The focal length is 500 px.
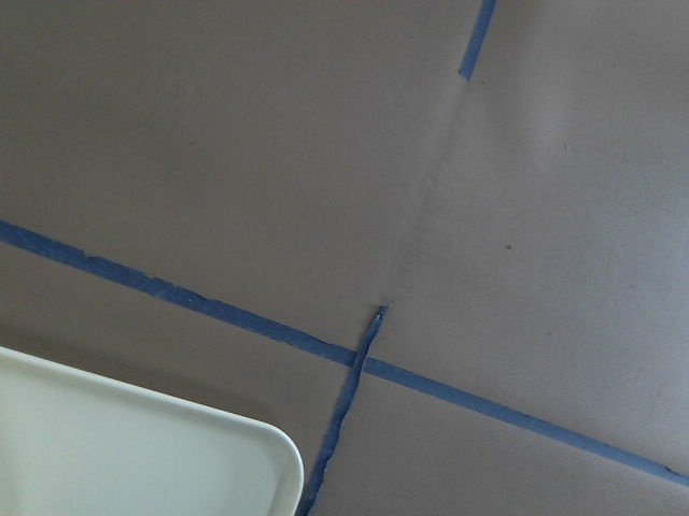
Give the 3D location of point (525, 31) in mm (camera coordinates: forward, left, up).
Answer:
(365, -132, 168)

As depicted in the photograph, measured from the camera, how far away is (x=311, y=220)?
30.4 cm

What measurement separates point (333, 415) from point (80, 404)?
13.8cm

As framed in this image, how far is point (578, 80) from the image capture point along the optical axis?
1.252 ft

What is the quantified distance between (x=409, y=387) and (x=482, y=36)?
0.248 metres

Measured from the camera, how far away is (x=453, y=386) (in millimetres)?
334

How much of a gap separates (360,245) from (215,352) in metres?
0.107

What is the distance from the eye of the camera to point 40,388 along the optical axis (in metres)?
0.249

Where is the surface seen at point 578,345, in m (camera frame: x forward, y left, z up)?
(0.373, -0.174, -0.063)

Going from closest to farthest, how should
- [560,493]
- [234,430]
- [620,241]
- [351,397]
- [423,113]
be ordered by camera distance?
1. [234,430]
2. [351,397]
3. [423,113]
4. [560,493]
5. [620,241]

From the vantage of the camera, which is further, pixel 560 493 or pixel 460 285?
pixel 560 493

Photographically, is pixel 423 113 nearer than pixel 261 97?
No

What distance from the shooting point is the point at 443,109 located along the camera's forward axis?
339 mm

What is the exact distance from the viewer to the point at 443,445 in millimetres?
330

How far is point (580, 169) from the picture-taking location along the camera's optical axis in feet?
1.244

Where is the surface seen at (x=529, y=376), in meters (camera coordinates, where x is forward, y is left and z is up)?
(0.356, -0.131, -0.083)

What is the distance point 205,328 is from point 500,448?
0.712 feet

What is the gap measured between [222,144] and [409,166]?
120 mm

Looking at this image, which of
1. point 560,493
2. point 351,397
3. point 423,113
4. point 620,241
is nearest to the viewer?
point 351,397

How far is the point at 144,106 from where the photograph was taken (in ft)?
0.895

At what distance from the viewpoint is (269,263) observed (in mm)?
294

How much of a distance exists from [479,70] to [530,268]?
0.473ft

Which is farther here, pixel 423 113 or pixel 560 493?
pixel 560 493
